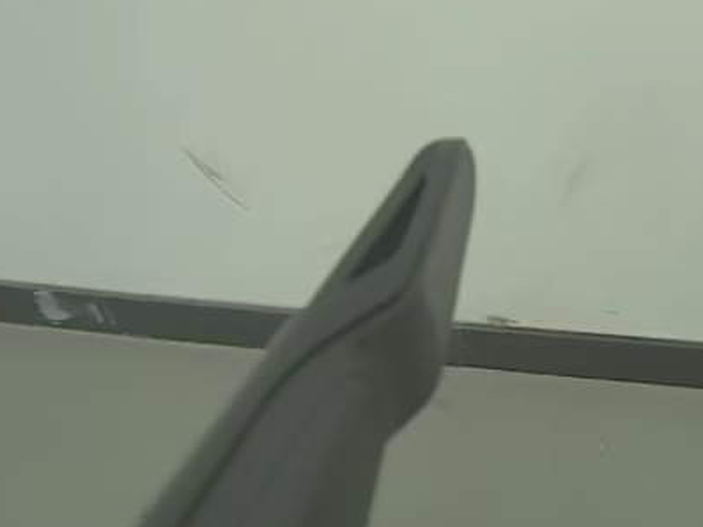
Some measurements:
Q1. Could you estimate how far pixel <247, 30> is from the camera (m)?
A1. About 0.555 metres.

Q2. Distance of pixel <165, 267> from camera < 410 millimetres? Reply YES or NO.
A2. NO

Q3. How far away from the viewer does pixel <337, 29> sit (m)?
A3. The camera is 0.525 metres from pixel <337, 29>.

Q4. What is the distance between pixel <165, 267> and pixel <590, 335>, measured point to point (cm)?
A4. It comes to 33.9 centimetres.

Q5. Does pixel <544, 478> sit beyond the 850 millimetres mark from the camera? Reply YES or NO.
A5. NO

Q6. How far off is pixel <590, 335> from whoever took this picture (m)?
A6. Close to 0.626 metres.

